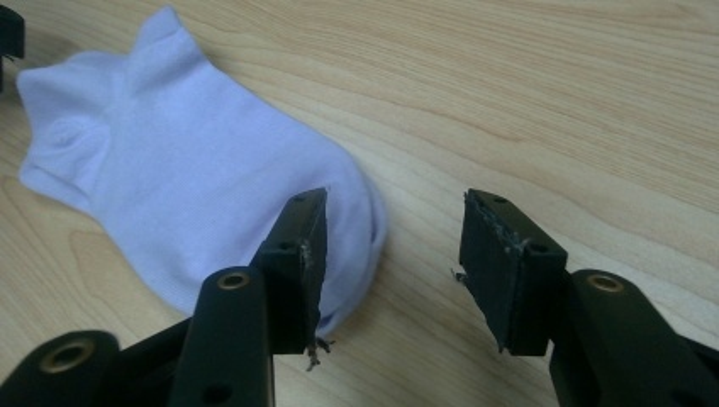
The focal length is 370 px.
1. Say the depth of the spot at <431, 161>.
About 5.9 inches.
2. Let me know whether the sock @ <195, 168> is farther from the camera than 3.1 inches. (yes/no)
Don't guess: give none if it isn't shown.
Yes.
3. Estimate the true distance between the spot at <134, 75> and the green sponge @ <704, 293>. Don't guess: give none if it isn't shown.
none
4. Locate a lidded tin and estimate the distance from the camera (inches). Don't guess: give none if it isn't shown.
none
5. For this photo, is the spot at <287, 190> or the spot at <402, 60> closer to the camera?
The spot at <287, 190>.
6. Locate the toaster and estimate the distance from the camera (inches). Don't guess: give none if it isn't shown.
none
